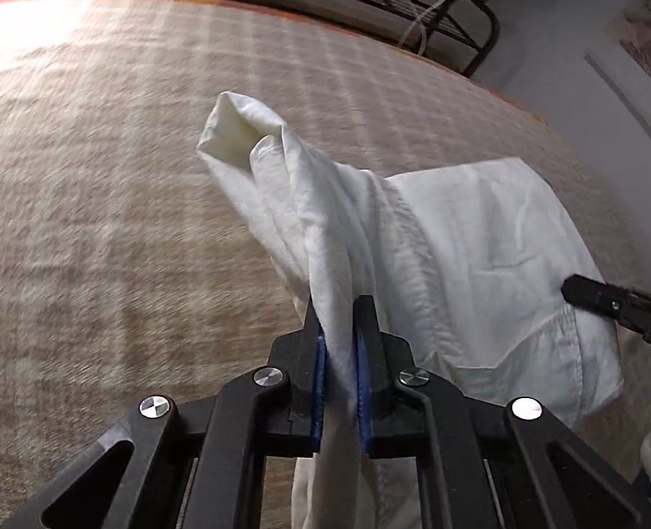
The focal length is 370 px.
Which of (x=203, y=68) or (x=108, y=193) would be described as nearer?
(x=108, y=193)

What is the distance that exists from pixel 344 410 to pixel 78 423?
14.0 cm

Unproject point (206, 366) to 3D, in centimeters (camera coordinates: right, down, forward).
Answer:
(-6.2, 5.5, 18.0)

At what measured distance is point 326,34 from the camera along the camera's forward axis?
410 mm

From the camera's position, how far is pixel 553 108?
3.662ft

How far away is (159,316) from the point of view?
0.595 ft

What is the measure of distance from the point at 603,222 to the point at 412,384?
2.212 ft

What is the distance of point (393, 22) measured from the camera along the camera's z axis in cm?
127.1

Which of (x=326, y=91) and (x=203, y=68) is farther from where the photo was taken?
(x=326, y=91)

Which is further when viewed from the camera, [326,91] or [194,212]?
[326,91]

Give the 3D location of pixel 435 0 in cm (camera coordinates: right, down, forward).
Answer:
(49.0, -115.2, 125.2)

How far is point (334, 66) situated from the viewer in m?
0.373

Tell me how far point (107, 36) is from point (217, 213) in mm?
242

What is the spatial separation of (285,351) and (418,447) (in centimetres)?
4.3

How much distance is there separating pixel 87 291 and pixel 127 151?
0.342 ft

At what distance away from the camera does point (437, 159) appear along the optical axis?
35.8 cm

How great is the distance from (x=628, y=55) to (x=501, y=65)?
0.638 metres

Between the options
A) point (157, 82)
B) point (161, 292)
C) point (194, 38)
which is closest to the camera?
point (161, 292)

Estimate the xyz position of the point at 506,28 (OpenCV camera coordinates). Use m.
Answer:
(0.831, -1.039, 1.250)

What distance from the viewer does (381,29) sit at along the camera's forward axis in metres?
1.301

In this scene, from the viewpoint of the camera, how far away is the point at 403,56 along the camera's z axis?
1.560ft

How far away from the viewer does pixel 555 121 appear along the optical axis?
111.6 centimetres

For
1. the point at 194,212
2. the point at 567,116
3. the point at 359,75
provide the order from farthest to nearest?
the point at 567,116, the point at 359,75, the point at 194,212
